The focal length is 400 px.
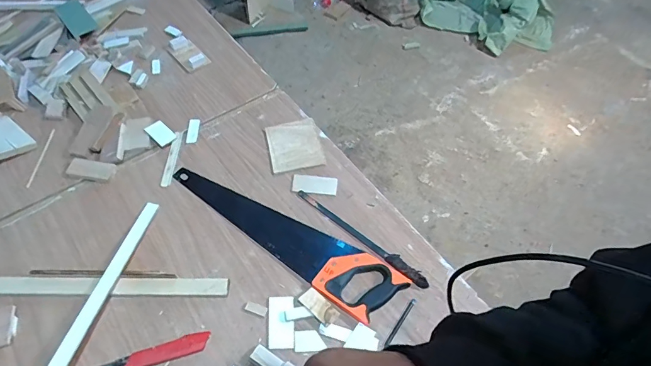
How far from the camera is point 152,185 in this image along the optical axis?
0.85 meters

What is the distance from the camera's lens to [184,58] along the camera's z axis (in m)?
1.09

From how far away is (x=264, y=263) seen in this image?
29.95 inches

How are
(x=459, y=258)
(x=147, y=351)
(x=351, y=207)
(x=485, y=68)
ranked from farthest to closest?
(x=485, y=68), (x=459, y=258), (x=351, y=207), (x=147, y=351)

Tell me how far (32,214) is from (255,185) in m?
0.45

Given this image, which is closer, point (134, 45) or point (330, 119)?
point (134, 45)

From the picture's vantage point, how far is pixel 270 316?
2.291ft

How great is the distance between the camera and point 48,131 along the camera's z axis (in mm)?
936

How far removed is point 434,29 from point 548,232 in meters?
1.38

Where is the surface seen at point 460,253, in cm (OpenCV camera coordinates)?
(52.7, 27.7, 156.7)

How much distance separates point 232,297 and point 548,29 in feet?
7.77

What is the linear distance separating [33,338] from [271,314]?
407 millimetres

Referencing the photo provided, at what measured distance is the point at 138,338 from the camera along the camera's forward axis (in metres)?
0.69

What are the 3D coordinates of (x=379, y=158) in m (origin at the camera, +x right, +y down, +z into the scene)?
(0.247, -0.111, 1.840)

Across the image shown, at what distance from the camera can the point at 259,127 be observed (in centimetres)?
95.9

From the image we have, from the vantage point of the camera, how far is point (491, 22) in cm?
230.3

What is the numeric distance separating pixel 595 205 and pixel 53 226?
192.4 centimetres

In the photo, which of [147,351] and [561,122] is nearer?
[147,351]

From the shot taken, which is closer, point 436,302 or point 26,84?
point 436,302

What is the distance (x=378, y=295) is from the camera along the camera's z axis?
0.72 meters

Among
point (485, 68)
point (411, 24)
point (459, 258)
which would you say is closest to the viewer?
point (459, 258)

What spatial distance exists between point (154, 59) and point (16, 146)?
39.2 centimetres

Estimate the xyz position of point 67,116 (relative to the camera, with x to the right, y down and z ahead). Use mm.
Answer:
(-614, -158, 954)
